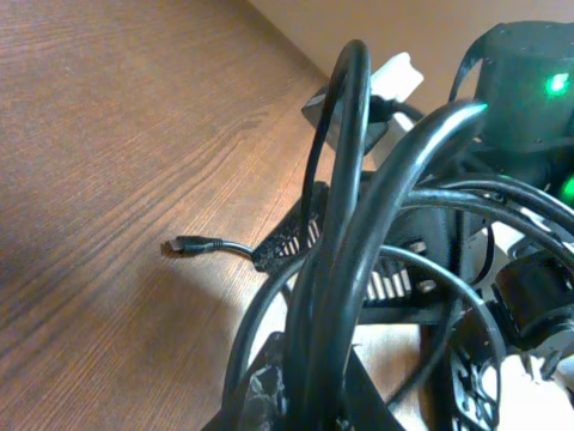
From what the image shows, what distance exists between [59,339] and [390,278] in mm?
182

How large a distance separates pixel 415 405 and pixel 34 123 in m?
0.406

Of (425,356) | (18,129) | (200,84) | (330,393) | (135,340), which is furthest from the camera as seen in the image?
(200,84)

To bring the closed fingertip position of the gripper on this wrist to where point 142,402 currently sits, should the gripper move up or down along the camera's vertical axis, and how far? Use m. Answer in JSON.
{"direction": "down", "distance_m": 0.072}

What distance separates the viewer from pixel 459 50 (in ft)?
2.472

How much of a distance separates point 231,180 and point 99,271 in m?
0.175

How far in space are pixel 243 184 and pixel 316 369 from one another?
0.351 meters

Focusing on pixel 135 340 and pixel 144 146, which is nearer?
pixel 135 340

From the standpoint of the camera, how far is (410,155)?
3.11 inches

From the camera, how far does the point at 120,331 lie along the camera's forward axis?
24.2cm

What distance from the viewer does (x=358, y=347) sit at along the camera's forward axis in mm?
367

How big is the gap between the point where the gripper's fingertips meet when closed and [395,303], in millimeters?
106

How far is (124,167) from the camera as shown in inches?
12.78

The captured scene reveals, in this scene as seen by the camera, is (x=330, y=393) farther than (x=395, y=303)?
No

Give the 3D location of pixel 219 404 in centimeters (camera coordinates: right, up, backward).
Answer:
(-4.3, -12.1, -25.2)

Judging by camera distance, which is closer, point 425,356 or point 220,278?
point 220,278

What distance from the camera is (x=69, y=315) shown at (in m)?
0.230

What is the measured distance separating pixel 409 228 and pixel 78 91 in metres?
0.309

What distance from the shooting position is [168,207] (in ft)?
1.075

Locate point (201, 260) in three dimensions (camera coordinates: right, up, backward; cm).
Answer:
(-6.8, -3.6, -31.6)

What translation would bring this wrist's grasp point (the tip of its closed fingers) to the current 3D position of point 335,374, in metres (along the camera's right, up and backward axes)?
(0.003, 0.005, 0.025)

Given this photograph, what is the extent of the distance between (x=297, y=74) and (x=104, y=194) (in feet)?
1.700

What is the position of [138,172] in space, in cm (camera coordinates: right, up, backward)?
(-12.2, 3.5, -33.0)

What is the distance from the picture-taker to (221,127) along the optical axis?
1.485 ft

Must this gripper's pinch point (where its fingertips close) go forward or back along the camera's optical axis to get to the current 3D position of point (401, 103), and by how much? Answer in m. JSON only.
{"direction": "forward", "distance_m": 0.118}

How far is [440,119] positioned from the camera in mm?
85

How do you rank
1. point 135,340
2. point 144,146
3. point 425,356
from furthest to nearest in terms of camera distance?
point 425,356 > point 144,146 > point 135,340
